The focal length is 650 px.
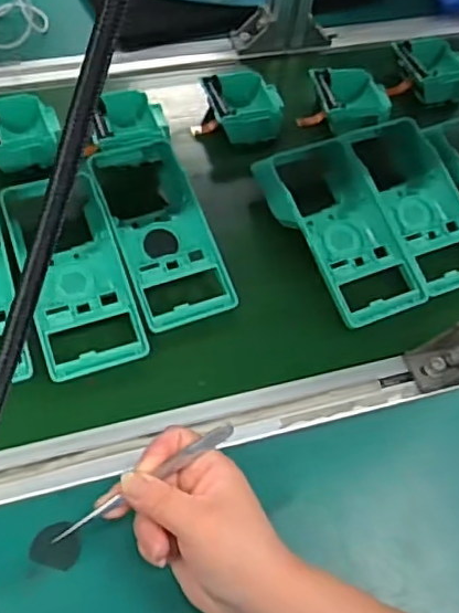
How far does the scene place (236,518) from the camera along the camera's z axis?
0.39 meters

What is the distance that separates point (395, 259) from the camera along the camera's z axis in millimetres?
586

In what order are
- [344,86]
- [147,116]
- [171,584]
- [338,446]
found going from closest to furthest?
1. [171,584]
2. [338,446]
3. [147,116]
4. [344,86]

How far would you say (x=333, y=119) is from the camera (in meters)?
0.67

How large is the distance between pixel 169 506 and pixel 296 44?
60.4 cm

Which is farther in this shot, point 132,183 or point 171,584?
point 132,183

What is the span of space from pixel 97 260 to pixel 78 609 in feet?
0.87

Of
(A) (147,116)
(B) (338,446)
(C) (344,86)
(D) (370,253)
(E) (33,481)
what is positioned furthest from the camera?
(C) (344,86)

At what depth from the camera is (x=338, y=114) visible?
668mm

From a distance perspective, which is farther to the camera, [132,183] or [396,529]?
[132,183]

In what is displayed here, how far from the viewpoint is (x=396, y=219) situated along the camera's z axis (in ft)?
2.02

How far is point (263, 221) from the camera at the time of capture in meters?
0.62

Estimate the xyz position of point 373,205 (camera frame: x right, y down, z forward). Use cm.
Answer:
(13.0, -9.2, 60.4)

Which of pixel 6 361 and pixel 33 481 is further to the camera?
pixel 33 481

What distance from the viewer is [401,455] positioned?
498mm

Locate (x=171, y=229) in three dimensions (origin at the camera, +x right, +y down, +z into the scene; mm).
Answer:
(-52, -69, 577)

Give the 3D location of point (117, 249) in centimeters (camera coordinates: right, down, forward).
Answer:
(-9.3, -4.8, 53.2)

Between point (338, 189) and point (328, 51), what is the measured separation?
249mm

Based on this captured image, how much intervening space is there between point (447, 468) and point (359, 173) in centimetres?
26.7

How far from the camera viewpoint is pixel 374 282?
0.58 m

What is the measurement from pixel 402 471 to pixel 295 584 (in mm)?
155

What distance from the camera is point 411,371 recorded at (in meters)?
0.54

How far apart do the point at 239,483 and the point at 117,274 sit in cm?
20.9
